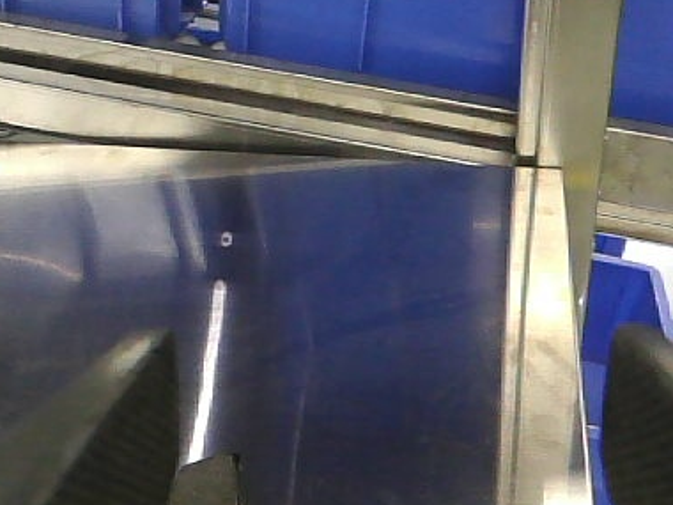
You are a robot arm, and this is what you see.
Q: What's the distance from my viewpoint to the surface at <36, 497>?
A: 3.2 inches
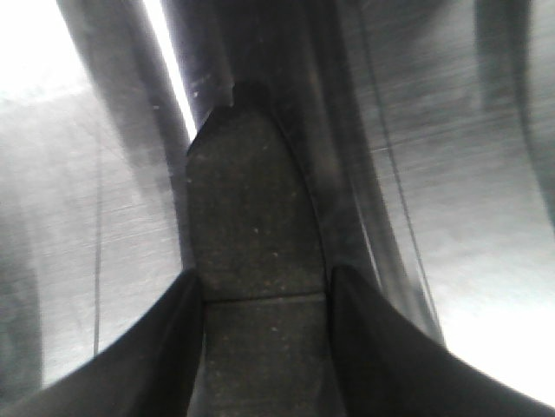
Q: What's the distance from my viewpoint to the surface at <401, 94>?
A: 6.1 inches
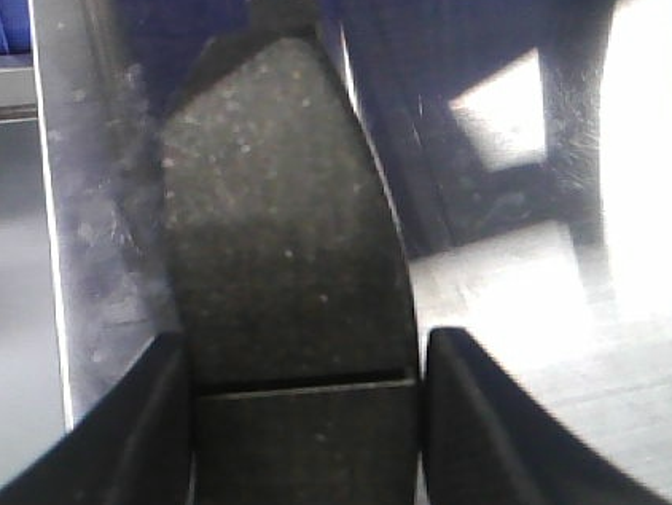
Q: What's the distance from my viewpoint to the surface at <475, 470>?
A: 3.7 inches
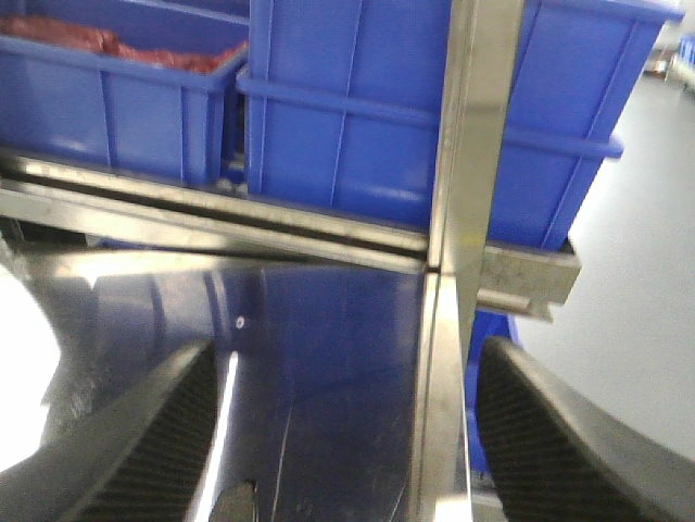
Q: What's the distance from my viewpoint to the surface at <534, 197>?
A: 27.8 inches
